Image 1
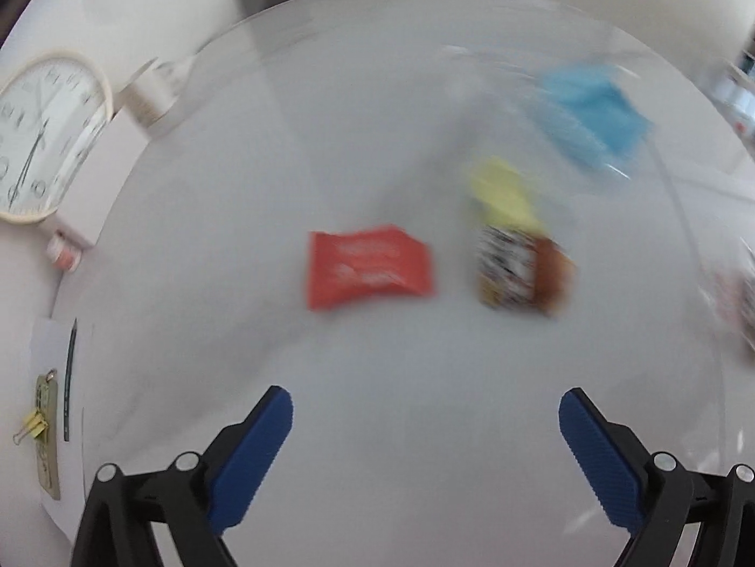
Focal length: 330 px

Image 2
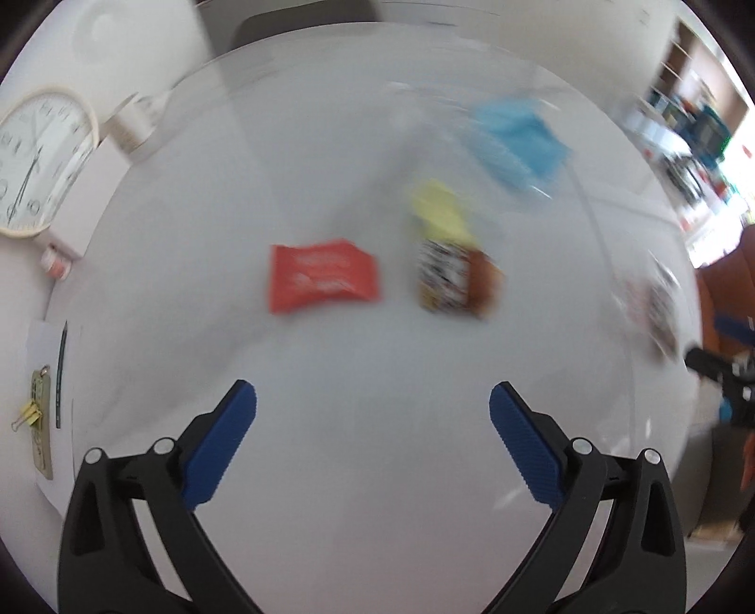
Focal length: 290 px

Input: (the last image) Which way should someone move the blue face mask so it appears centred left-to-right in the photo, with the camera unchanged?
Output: left
